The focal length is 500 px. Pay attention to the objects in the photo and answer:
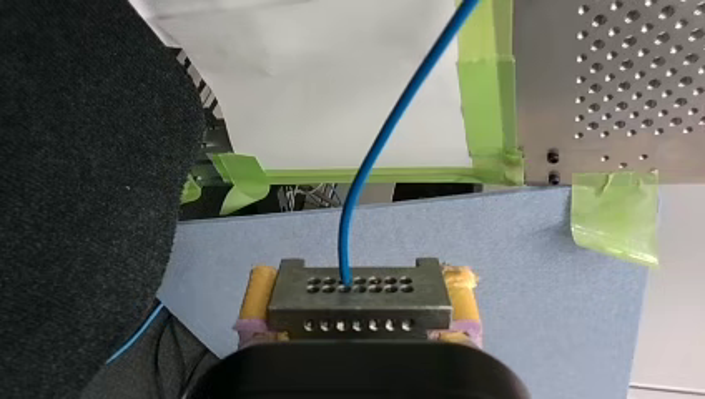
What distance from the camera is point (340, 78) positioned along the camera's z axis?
419 mm

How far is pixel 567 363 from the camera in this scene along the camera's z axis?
646 millimetres

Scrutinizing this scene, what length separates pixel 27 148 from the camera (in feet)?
1.157

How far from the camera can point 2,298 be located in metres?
0.322

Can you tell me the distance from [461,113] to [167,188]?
270mm

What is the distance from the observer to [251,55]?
16.99 inches

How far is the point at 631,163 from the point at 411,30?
8.95 inches

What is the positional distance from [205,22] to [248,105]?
0.087 metres

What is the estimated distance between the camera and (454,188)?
1.700ft

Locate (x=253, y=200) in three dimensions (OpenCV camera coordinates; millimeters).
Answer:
(-121, -16, 597)

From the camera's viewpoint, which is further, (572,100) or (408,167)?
(408,167)

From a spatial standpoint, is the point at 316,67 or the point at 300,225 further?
the point at 300,225

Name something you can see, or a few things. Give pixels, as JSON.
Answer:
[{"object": "connector", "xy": [361, 310]}]

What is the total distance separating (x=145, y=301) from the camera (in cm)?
40.0

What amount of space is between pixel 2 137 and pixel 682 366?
80.1 cm

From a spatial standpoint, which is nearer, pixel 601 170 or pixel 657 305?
pixel 601 170

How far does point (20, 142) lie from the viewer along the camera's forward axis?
1.150 ft

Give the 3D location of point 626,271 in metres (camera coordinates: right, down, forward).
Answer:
(0.290, 0.062, 0.537)
